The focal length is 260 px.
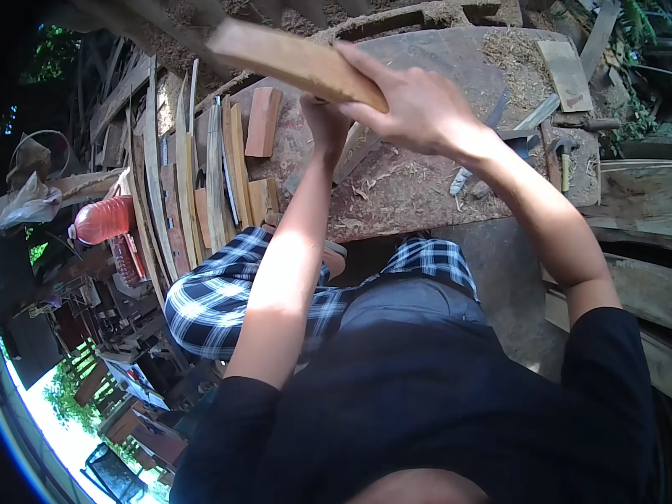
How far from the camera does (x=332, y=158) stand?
319mm

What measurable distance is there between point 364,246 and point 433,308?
46.51 inches

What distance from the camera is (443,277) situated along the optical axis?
16.69 inches

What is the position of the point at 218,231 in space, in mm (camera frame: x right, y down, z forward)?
(-330, -58, 672)

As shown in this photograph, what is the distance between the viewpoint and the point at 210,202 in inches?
25.60

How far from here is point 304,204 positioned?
30.3cm

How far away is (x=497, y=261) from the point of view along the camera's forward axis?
1.100 metres

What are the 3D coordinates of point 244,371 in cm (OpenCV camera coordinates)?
(-8.7, 10.9, 21.1)

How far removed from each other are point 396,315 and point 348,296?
143 millimetres

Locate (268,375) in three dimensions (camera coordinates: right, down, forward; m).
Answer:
(-0.064, 0.111, 0.211)

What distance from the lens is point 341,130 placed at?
313 millimetres

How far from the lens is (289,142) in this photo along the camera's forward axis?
23.46 inches

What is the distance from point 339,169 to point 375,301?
32.2cm

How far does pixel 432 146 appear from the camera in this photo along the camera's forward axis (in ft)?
0.654

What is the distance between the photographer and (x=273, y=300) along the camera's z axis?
0.276m

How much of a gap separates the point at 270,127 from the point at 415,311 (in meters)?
0.519

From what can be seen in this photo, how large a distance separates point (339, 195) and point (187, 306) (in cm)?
42.6

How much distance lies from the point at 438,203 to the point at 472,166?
37.7 centimetres
